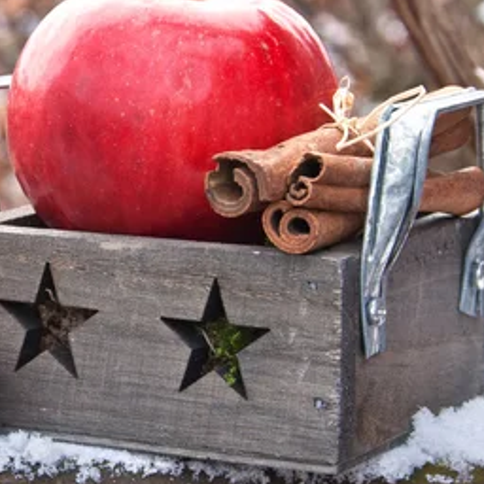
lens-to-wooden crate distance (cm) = 55
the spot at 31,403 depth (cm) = 57
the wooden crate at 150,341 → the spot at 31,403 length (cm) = 4
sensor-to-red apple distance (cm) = 56
